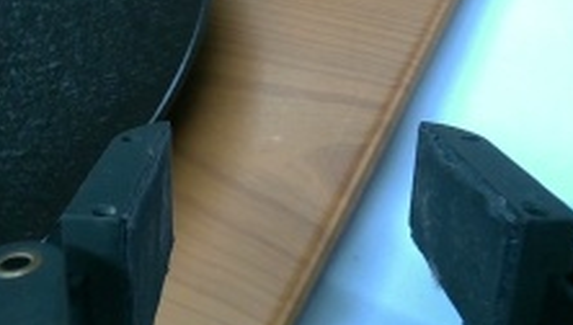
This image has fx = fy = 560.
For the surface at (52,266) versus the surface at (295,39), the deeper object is the surface at (295,39).
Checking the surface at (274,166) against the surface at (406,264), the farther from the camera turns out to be the surface at (274,166).
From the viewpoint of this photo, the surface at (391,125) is 15.4 centimetres away.
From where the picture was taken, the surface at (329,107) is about 17.2 centimetres away.
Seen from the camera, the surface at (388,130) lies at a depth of 15.3 centimetres.
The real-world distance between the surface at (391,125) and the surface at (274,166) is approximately 3.6 centimetres.
